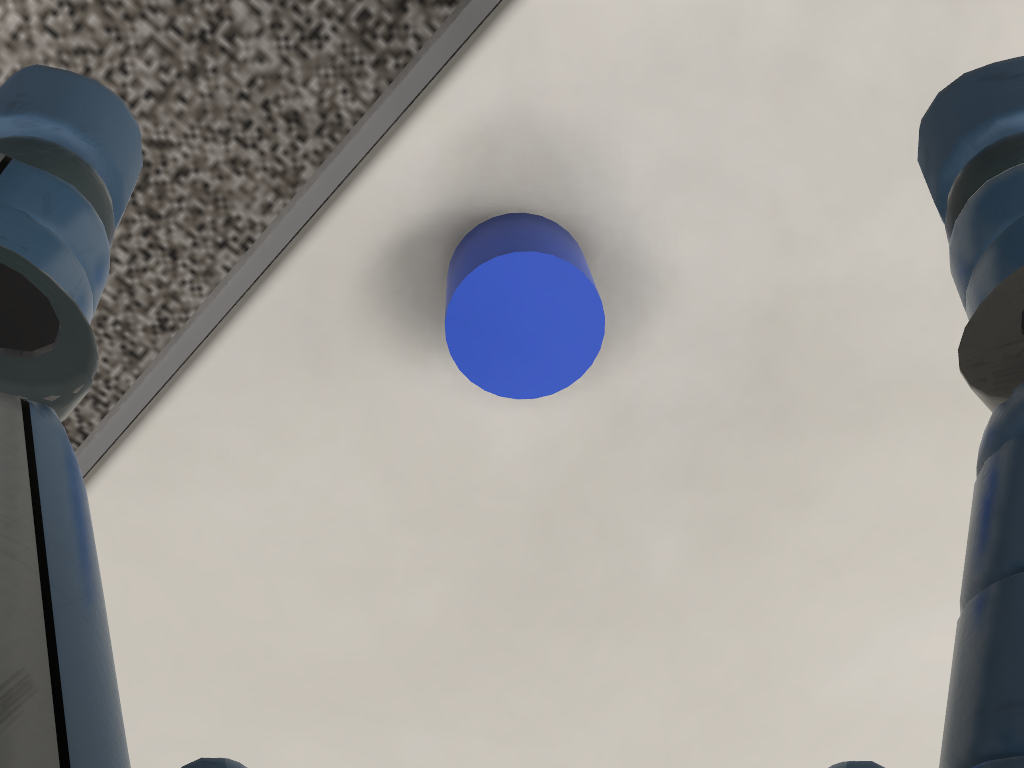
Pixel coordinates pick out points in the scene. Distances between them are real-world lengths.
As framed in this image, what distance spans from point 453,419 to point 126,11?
0.86 m

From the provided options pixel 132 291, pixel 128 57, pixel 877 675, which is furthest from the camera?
pixel 132 291

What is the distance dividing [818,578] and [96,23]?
0.99m

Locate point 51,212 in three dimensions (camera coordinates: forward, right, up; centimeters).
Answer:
(9.2, -4.9, 1.8)

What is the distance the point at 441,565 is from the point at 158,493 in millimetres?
139

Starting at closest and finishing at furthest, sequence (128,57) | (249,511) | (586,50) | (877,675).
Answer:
(586,50), (249,511), (877,675), (128,57)

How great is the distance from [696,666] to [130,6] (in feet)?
3.13

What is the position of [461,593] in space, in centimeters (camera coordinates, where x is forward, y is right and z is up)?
(44.5, -2.6, -10.7)

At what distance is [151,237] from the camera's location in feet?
3.69

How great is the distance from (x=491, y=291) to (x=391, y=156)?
73mm

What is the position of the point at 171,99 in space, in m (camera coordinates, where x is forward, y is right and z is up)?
(1.049, -0.409, 0.342)

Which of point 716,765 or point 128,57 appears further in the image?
point 128,57

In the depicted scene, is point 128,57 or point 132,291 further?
point 132,291

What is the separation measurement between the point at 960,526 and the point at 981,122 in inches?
15.29

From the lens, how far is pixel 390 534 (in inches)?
16.77

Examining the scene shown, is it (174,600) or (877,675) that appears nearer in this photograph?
(174,600)

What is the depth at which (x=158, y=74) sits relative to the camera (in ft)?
3.40

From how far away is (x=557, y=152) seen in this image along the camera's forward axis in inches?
13.63

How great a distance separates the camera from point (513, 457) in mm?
409

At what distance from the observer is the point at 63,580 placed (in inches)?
2.41

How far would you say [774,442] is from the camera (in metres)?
0.41

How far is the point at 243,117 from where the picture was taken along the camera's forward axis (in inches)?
41.82

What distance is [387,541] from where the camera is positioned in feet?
1.40
